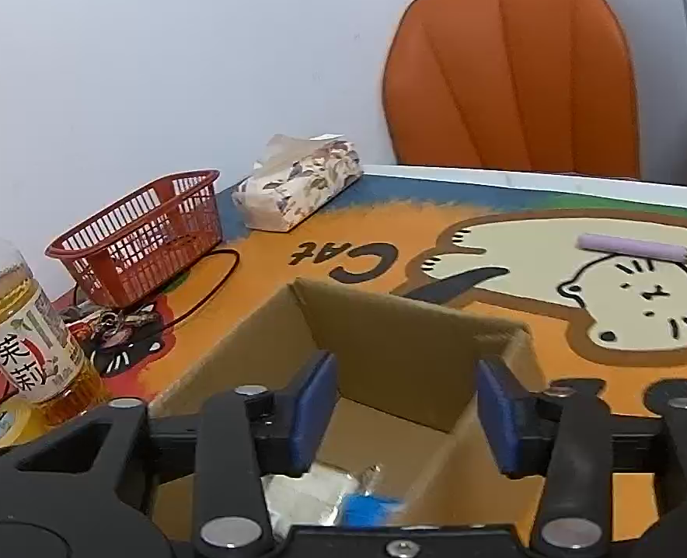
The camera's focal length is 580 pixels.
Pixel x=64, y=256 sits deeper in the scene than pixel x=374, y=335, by 27.5 cm.
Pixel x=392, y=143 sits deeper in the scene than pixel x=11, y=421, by 68.2 cm.
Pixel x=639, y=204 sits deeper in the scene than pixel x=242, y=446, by 37.9 cm.
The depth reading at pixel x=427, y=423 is 33.5 cm.
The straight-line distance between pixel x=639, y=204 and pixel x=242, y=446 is 47.6 cm.
